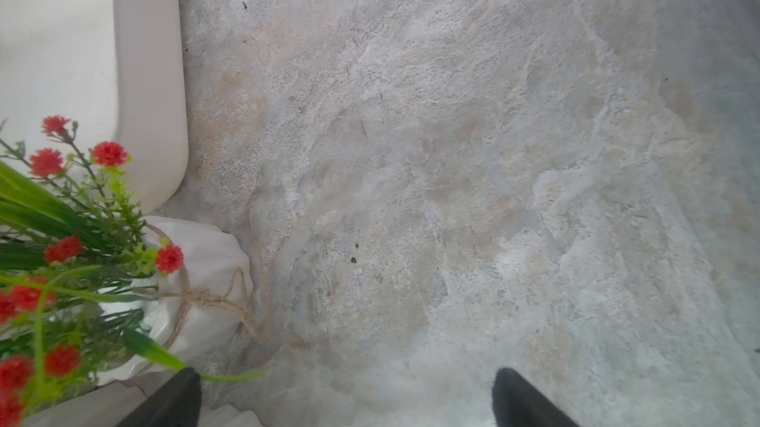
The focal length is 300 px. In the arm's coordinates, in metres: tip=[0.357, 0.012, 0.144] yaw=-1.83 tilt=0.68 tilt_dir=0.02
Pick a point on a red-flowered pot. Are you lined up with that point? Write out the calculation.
Red-flowered pot: at (204, 278)
Spot straight below the gripper: (394, 321)
Error right in the image ≈ -0.114 m
Error up in the image ≈ 0.030 m
Image right, in the arm's axes = (cos(yaw), sin(yaw)) = (cos(-1.83), sin(-1.83)) = (-0.256, -0.967)
Image up, in the arm's axes = (-sin(yaw), cos(yaw)) = (0.967, -0.256)
Move = error right × image right + error up × image up = -0.114 × (-0.256, -0.967) + 0.030 × (0.967, -0.256) = (0.058, 0.103) m
Goal = tip + move = (0.357, 0.012) + (0.058, 0.103) = (0.415, 0.115) m
Distance to move = √(0.058² + 0.103²) = 0.118 m
Lined up (within 0.02 m)? 0.118 ≥ 0.02, so no
